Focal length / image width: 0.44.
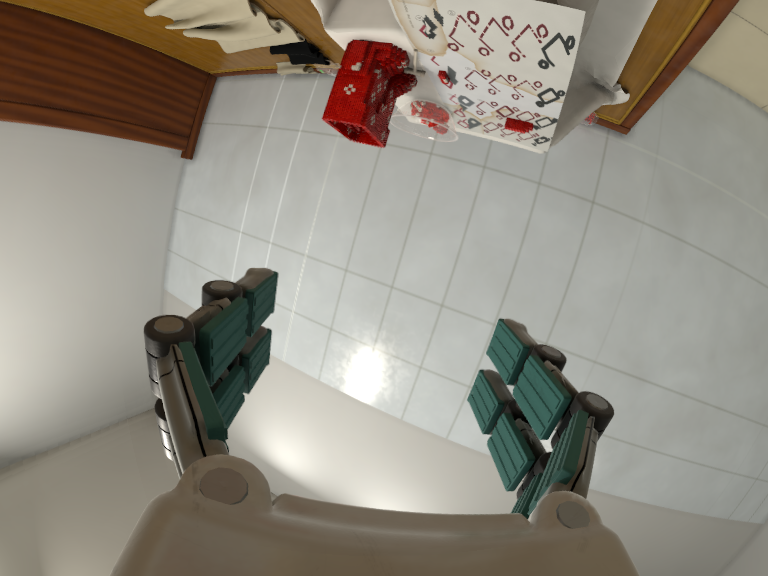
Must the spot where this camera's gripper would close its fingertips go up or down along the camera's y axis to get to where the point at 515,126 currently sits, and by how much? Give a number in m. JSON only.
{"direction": "up", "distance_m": 0.338}

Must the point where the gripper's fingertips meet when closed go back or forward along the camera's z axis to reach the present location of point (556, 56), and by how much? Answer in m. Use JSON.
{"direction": "forward", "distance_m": 0.166}

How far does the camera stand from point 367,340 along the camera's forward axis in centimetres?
132.0

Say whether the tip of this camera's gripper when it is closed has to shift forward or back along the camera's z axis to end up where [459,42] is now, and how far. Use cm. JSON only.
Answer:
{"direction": "forward", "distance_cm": 21.7}

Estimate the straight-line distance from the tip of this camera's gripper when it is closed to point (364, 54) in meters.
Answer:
0.469

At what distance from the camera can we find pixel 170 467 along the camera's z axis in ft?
5.008

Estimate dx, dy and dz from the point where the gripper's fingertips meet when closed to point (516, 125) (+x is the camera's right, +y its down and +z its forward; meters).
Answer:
(0.256, -0.340, 0.426)

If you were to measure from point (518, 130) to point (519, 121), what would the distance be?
0.019 metres

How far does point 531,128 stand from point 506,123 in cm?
5.0

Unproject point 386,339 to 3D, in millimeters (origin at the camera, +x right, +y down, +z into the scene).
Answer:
(10, 196, 1290)

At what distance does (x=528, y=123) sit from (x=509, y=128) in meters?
0.039

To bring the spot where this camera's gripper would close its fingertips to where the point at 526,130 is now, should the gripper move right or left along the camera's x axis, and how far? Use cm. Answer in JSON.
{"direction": "right", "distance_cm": 27.4}

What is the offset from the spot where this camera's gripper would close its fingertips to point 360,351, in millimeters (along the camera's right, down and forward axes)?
(-92, 224, 1190)

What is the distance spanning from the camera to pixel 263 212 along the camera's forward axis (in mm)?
1444

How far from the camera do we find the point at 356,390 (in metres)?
1.363

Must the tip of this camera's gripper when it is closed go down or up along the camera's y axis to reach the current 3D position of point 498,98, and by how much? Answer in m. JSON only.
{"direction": "up", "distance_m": 0.355}

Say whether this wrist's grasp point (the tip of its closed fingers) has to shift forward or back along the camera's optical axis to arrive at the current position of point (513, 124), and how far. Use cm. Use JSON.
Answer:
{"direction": "forward", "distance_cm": 42.8}

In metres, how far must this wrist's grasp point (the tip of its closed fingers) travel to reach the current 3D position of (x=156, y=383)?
0.092

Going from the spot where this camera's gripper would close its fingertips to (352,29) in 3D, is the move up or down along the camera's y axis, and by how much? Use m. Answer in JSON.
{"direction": "up", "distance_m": 0.413}

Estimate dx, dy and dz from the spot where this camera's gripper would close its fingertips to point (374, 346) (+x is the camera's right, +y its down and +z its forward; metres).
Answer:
(-0.035, 0.199, 1.165)
